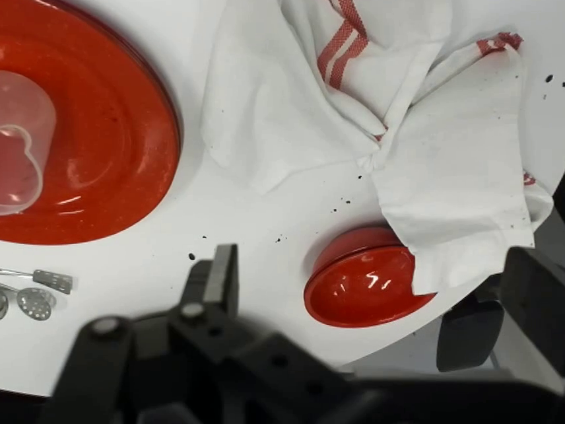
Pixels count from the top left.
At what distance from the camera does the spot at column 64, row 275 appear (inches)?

22.1 inches

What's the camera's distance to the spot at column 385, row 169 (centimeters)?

47.6 centimeters

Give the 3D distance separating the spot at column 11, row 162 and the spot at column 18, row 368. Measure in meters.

0.459 meters

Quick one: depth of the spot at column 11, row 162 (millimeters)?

368 millimeters

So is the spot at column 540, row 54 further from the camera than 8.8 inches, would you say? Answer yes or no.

yes

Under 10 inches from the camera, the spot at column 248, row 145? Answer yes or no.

no

